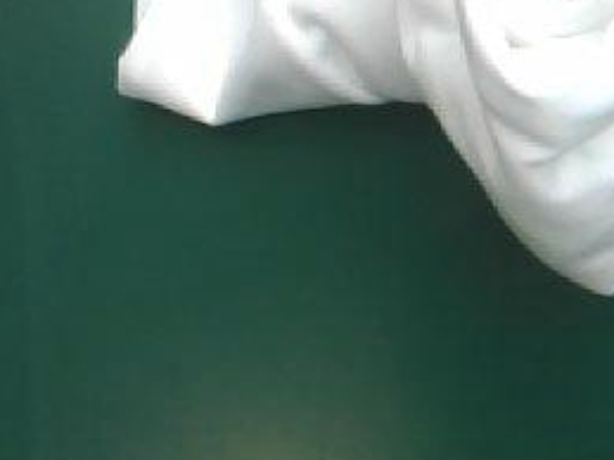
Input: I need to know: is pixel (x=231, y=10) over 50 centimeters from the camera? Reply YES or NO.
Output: NO.
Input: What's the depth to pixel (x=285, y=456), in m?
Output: Approx. 0.319 meters.
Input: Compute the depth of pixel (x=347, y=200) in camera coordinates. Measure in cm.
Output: Approx. 32.0 centimeters.
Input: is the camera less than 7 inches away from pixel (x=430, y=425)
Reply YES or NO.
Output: NO.
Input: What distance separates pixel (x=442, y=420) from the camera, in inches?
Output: Approx. 12.0 inches.
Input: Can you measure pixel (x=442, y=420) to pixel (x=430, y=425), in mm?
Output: Approx. 3 millimeters.
